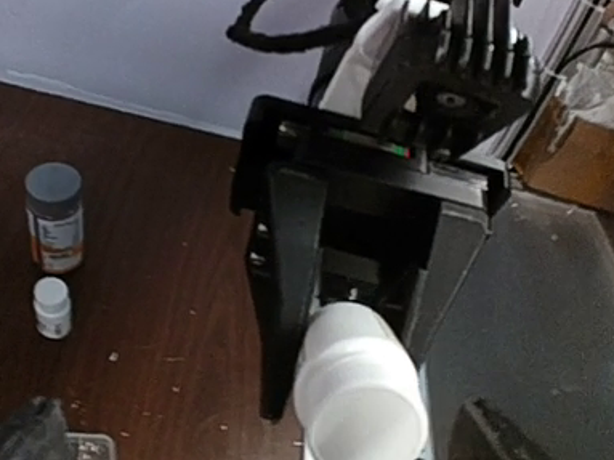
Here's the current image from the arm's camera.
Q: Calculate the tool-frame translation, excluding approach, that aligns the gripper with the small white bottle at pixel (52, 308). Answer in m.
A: Shift 0.177 m left and 0.208 m down.
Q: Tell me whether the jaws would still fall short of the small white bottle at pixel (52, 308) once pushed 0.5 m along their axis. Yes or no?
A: no
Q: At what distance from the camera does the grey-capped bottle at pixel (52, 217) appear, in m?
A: About 0.456 m.
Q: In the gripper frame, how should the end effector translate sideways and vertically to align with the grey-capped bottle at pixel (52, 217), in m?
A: The gripper should go 0.185 m left and 0.151 m down.
